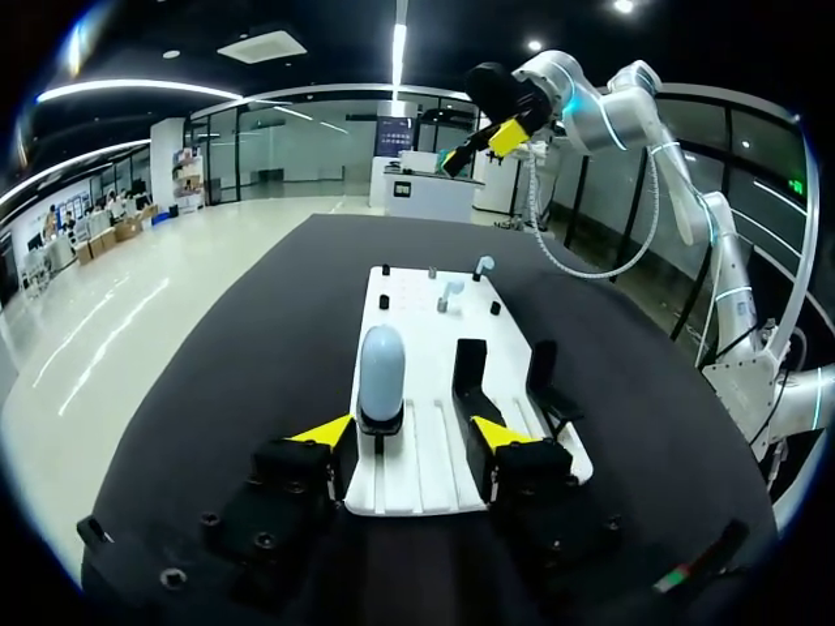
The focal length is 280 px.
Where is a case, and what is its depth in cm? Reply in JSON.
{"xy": [381, 378], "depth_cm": 13.4}
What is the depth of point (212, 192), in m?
3.609
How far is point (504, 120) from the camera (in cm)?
27.4
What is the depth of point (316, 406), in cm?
17.4
